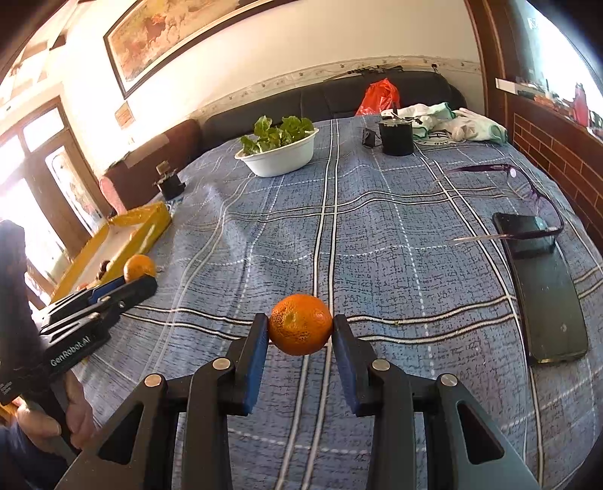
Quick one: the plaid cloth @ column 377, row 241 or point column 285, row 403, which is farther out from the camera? the plaid cloth @ column 377, row 241
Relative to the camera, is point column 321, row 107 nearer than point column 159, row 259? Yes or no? no
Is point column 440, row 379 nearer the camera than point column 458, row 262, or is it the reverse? point column 440, row 379
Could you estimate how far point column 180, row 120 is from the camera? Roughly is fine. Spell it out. one hundred sixty-five centimetres
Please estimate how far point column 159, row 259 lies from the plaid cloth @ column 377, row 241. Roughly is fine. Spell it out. thirty centimetres
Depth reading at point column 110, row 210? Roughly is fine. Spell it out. two hundred fifty centimetres
